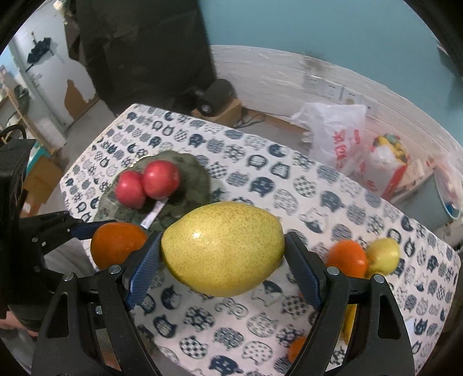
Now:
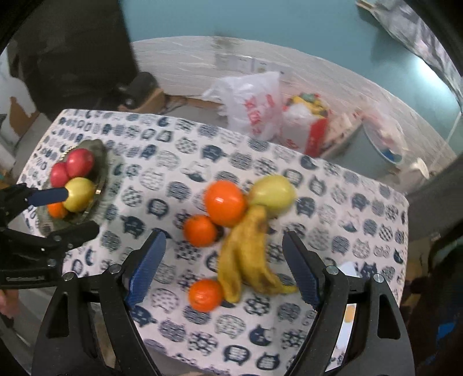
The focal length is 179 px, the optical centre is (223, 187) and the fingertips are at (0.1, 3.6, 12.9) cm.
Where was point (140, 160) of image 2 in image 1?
[251, 193]
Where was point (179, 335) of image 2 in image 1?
out of view
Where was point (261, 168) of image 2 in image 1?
[372, 225]
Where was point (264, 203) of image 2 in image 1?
[381, 268]
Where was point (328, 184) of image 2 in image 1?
[417, 246]
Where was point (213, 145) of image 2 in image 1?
[332, 193]
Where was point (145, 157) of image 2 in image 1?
[259, 193]
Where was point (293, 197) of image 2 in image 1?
[397, 262]
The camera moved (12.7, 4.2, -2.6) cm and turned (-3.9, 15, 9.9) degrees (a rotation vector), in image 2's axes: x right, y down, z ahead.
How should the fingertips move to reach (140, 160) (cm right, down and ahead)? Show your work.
Same point in image 1: (251, 193)
Lens distortion: too large to triangulate
Depth ~ 30.9 cm
Right of the camera ~ -15.7 cm
Down from the camera ~ -5.2 cm
From the fingertips = (right, down, depth) - fingertips = (-15.7, -5.2, 30.9) - (0.1, 3.6, 12.9) = (-15.8, -8.8, 18.0) cm
If I closed now, would that point be between the fingertips? no
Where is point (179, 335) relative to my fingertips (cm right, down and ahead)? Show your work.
Same point in image 1: out of view, so can't triangulate
Depth ~ 18.4 cm
Right of the camera ~ -6.4 cm
Down from the camera ~ 21.3 cm
From the fingertips = (right, down, depth) - fingertips = (-6.4, 21.3, 18.4) - (0.1, 3.6, 12.9) = (-6.5, 17.7, 5.5) cm
If I closed now, would that point be between the fingertips? no
